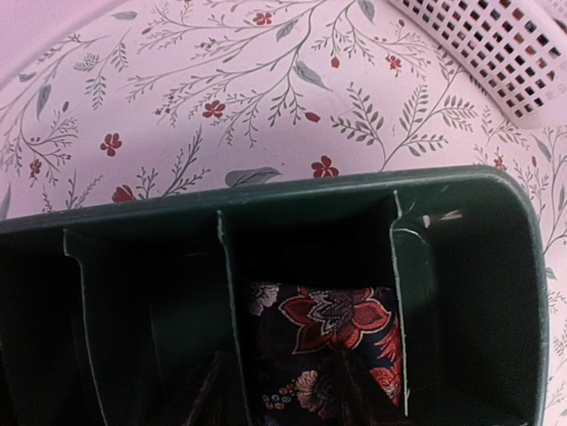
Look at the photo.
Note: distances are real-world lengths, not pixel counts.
Input: Estimate the distance that separates the point at (174, 226) and the point at (118, 327). Round it.
Output: 6 centimetres
Input: Could you figure out which of the point at (118, 327) and the point at (205, 397) is farther away?
Output: The point at (118, 327)
Input: Please estimate how far the point at (401, 361) lies from the point at (339, 41). Round it.
Output: 21 centimetres
Input: Which is the more distant of the point at (339, 41) and the point at (351, 181)?
Output: The point at (339, 41)
Input: distance camera the point at (401, 361)
Round it.
Output: 10 centimetres
